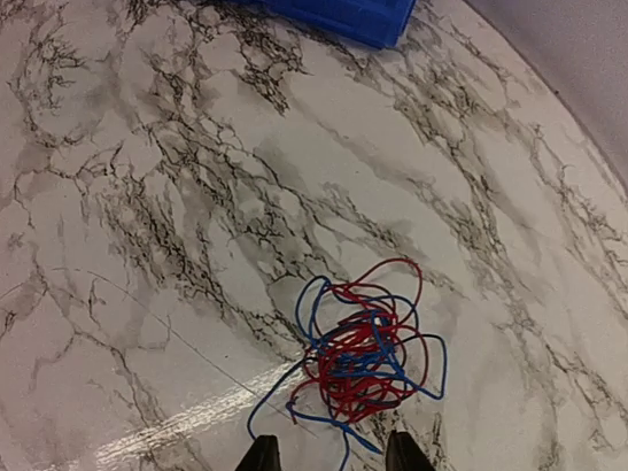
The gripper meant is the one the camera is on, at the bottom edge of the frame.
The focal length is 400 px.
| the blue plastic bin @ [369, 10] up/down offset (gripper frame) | up by 15 centimetres |
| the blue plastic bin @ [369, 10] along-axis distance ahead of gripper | 31 centimetres |
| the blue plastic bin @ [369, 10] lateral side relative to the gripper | right |
